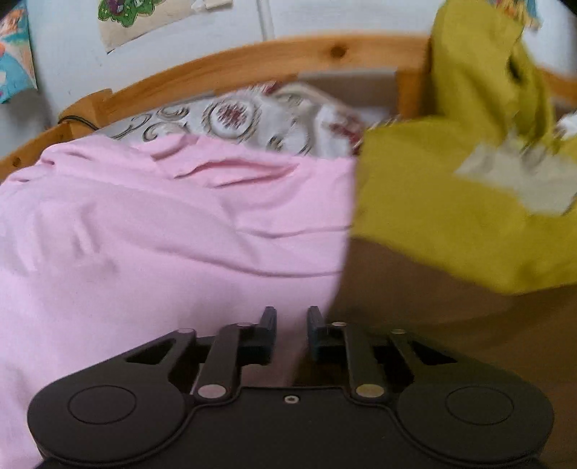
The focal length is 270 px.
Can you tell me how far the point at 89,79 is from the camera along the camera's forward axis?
33.9 centimetres

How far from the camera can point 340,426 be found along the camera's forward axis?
0.049 meters

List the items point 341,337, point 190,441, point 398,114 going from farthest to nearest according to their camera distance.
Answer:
1. point 398,114
2. point 341,337
3. point 190,441

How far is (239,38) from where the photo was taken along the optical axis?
1.058 ft

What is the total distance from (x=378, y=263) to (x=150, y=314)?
0.137 meters

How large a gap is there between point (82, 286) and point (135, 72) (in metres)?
0.441

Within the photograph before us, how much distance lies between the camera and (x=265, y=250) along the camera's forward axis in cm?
18.9

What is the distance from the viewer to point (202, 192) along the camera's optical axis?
0.191m

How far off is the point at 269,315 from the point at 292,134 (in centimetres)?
22.9

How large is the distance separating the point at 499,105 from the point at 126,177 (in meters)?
0.364

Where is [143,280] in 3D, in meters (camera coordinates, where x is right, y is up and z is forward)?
(-0.084, -0.018, 0.137)

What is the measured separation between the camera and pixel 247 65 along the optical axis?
0.986 feet

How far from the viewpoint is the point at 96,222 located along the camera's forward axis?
137 mm

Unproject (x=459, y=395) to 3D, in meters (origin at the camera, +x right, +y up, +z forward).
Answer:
(0.043, -0.037, 0.052)

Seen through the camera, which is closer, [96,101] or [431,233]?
[431,233]

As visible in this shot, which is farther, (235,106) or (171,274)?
(235,106)

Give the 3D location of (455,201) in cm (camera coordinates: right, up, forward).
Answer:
(12.3, 3.6, 17.3)

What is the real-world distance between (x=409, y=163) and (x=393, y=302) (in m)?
0.130

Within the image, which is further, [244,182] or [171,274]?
[244,182]

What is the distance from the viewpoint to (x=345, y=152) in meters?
0.287

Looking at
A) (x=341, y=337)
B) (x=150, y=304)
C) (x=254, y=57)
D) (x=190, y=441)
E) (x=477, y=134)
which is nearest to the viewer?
(x=190, y=441)

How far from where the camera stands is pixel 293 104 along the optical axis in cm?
29.4
